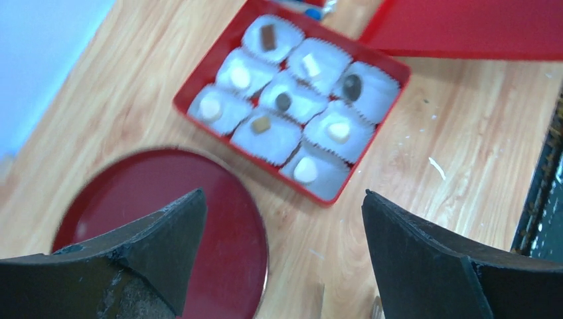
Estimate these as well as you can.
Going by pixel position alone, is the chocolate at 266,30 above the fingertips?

Yes.

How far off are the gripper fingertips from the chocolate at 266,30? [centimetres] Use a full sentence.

The distance from the fingertips to the chocolate at 266,30 is 35.7 cm.

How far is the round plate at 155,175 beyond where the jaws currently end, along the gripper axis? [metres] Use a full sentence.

Ignoring sideways offset, the round plate at 155,175 is ahead of the fingertips along the approach axis by 0.166 m.

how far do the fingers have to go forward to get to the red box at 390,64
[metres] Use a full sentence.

Along the gripper's pointing direction, the red box at 390,64 lies ahead of the fingertips by 0.249 m.

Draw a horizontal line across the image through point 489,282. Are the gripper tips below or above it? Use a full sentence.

The gripper tips appear above point 489,282 in the image.

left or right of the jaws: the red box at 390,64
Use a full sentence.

To grasp the red box at 390,64, the jaws have to slide right.

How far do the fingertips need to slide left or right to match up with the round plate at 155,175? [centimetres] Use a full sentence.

The left/right gap between the gripper fingers and the round plate at 155,175 measures 19.0 cm left.

